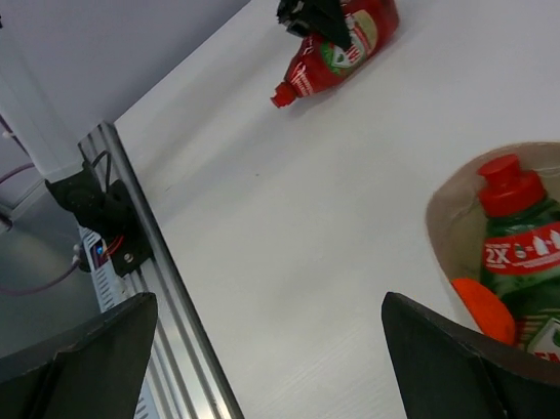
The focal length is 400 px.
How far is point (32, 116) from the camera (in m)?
0.477
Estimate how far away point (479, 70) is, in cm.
49.1
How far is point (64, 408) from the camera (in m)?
0.085
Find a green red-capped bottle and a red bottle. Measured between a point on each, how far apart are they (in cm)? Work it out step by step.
Green red-capped bottle: at (530, 252), depth ≈ 20.5 cm
Red bottle: at (318, 70), depth ≈ 55.0 cm
Offset across the image ≈ 25.9 cm
Depth offset = 55.0 − 20.5 = 34.5 cm
Distance = √(offset across the image² + depth offset²) = √(25.9² + 34.5²) = 43.1 cm
